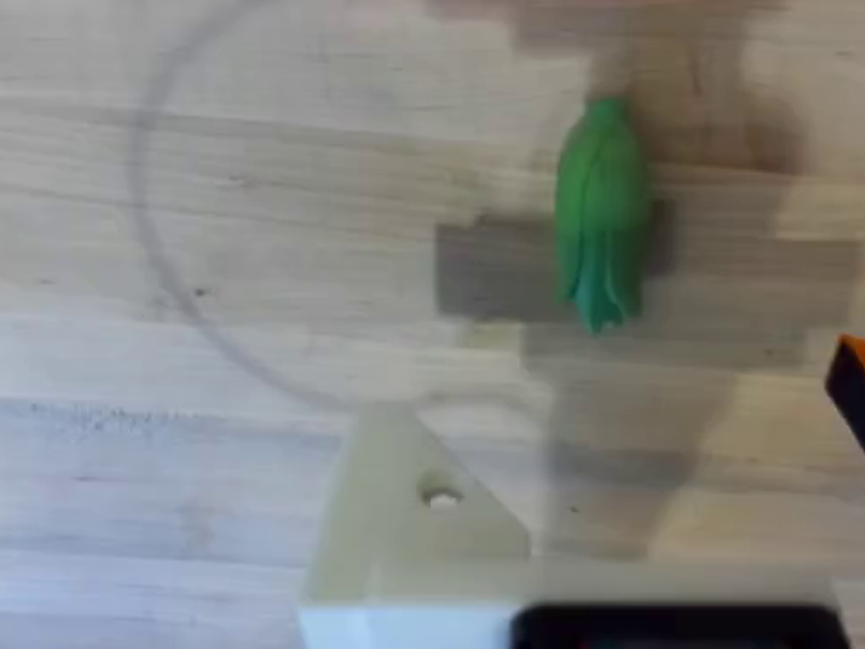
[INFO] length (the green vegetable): 8.8 cm
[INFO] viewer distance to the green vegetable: 24.4 cm
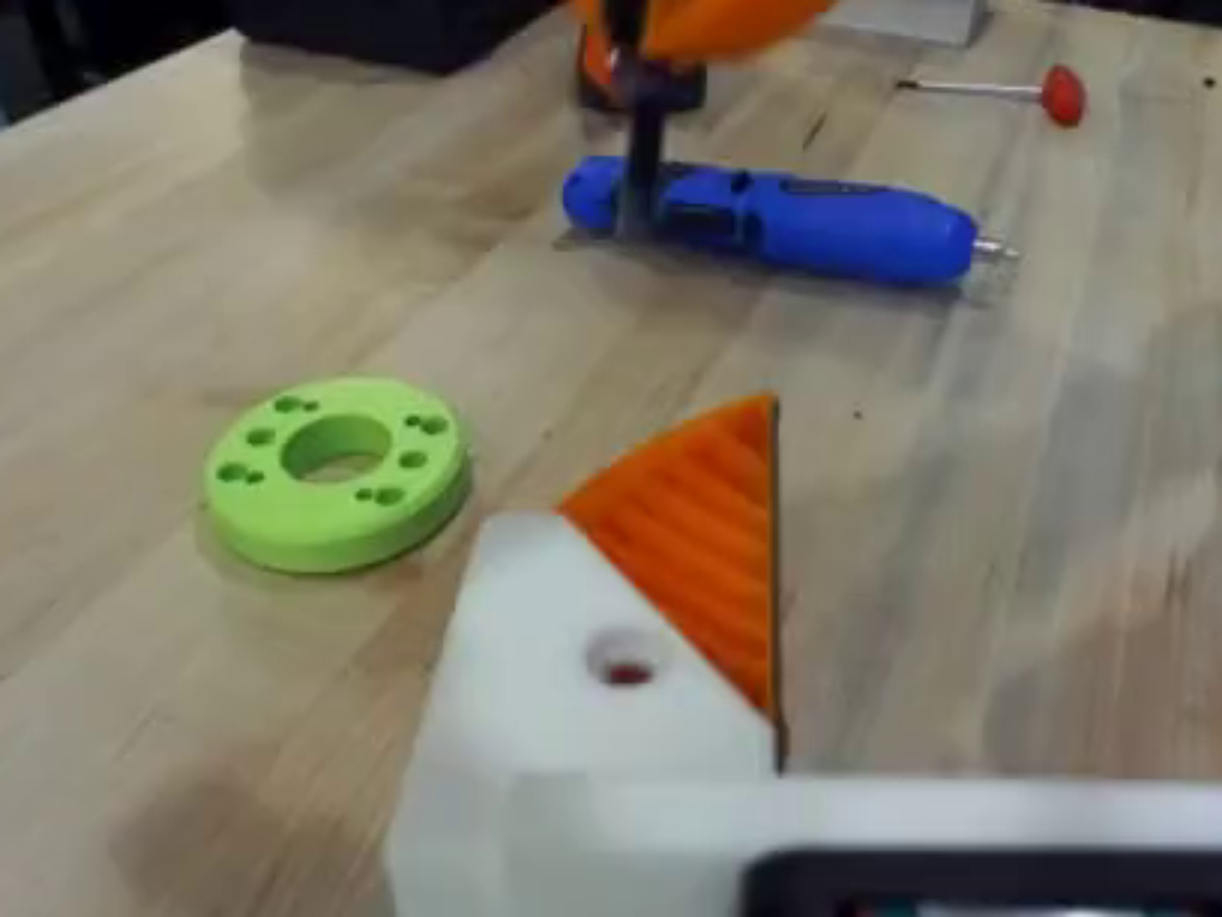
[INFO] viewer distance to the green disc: 40.5 cm
